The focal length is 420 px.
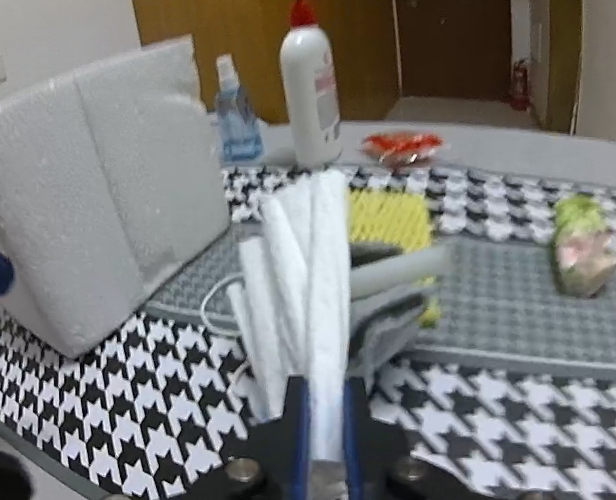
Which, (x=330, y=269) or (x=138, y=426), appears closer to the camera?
(x=330, y=269)

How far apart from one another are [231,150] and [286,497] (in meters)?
0.459

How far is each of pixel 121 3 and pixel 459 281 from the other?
69.35 inches

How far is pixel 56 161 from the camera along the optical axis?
0.638 feet

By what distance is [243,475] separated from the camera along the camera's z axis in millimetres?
71

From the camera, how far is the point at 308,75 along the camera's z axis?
37.7 centimetres

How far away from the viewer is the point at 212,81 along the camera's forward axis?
153.7cm

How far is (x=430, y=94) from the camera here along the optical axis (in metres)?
3.618

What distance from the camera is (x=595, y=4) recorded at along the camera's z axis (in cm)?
119.1

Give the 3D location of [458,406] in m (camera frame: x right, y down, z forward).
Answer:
(0.069, 0.071, 0.172)

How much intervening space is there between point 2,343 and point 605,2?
190.9 centimetres

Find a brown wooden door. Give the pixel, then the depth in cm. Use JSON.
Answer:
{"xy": [449, 4], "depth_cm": 306.4}

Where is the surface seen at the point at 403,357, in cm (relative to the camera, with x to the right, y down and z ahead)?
(4.8, 5.5, 20.3)

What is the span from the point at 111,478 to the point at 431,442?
0.151 metres

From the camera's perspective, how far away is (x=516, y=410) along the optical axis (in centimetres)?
16.3

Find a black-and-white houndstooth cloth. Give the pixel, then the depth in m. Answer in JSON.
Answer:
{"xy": [595, 431], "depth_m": 0.142}

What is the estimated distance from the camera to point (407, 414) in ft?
0.571

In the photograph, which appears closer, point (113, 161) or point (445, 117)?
point (113, 161)

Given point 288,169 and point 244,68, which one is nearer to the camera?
point 288,169
